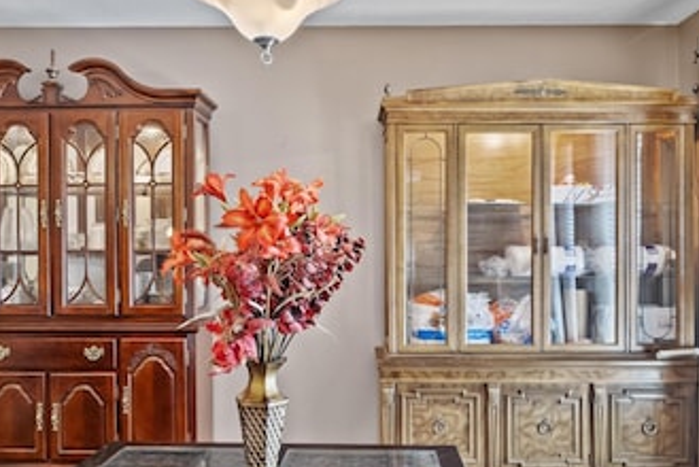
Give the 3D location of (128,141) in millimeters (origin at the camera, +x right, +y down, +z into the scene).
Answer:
(-1133, -472, 4071)

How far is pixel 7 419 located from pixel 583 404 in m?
2.93

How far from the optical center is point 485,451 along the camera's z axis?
12.8 feet

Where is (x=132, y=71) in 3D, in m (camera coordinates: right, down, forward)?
(-1.23, -0.92, 4.53)

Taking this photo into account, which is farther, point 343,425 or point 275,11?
point 343,425

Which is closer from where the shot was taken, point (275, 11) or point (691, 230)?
point (275, 11)

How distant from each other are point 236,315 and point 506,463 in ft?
7.31

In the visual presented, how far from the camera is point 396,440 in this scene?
12.7 feet

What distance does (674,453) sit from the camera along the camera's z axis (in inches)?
153

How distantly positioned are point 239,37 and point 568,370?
2556 mm

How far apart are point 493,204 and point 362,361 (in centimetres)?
118

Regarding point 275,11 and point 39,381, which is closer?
point 275,11

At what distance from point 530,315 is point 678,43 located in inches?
72.4

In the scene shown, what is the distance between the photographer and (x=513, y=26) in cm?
447

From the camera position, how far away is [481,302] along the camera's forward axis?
403cm

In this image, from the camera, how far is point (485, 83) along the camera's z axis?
4.35 metres

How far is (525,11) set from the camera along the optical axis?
13.9 ft

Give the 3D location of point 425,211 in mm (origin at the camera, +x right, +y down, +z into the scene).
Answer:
(394, -112, 4034)

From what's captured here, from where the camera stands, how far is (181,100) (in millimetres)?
4052

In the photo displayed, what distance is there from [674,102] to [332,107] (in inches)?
71.1

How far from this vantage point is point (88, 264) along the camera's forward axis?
412 cm
